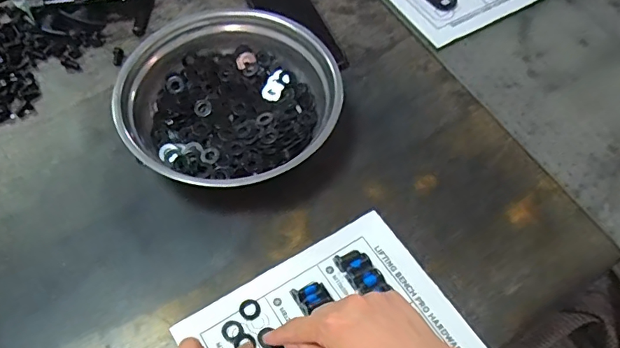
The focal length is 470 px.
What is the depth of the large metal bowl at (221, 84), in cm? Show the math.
Opposite edges: (111, 97), (344, 97)
Actual span: about 24.4 cm
Apparent span = 344 - 111 = 233 px
Distance = focal length * actual span / apparent span = 470 * 24.4 / 233 = 49.2 cm
